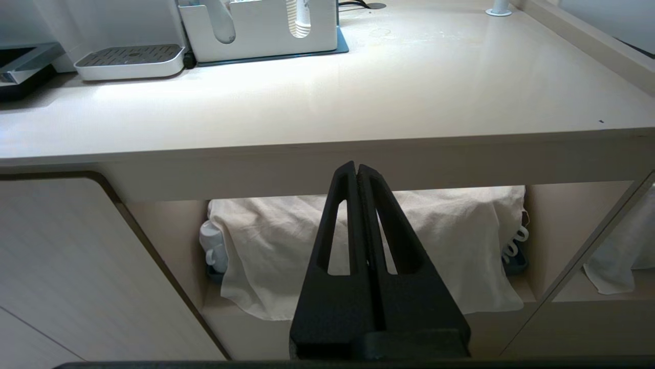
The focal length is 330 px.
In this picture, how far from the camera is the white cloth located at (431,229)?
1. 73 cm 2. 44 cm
1
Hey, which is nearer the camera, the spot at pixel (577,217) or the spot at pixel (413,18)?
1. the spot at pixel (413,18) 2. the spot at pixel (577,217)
2
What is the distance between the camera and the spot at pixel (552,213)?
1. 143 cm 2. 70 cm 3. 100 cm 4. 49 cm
2
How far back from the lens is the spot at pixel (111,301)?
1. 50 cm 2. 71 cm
2
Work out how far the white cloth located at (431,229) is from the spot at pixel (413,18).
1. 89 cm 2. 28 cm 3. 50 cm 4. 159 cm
3
